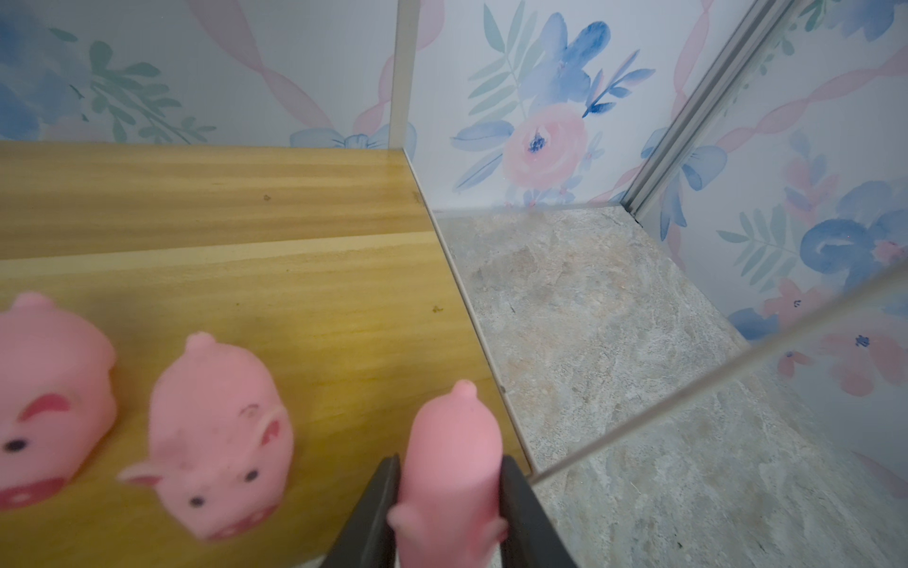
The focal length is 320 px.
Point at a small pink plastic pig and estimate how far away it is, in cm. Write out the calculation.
Pixel: (215, 468)
Edge pixels: (149, 413), (287, 471)
Size in the image = √((287 - 149)² + (471 - 413)²) = 150 px
Real size ≈ 3.8 cm
Distance = focal length · real size / size in the image = 320 · 3.8 / 150 = 8.1 cm
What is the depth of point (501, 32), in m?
0.34
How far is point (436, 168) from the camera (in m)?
0.43
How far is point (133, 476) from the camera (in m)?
0.07
